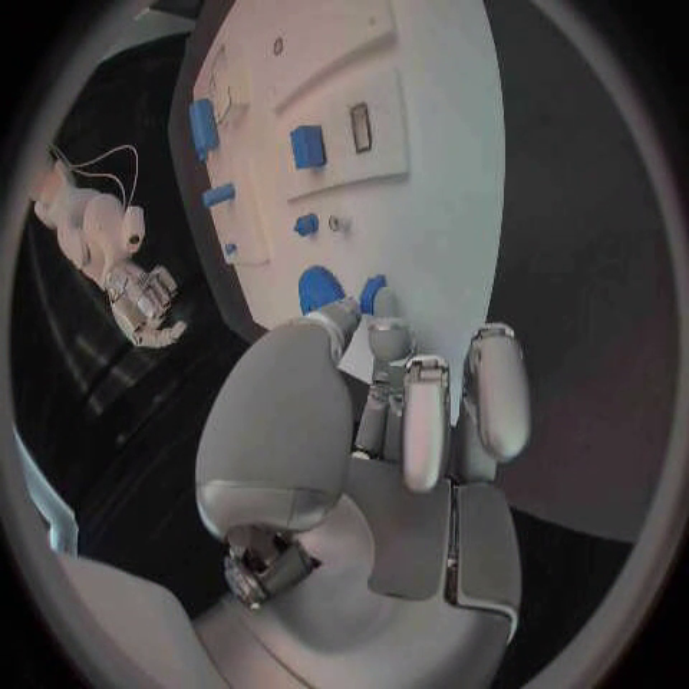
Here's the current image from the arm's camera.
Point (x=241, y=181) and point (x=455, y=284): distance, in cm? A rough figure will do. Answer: 24
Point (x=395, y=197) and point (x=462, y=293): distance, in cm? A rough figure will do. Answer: 6
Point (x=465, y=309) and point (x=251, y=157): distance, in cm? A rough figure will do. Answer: 23
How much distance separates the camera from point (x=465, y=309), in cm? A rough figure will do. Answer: 11
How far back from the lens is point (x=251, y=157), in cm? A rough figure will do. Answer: 15
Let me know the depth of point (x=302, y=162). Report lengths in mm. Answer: 105
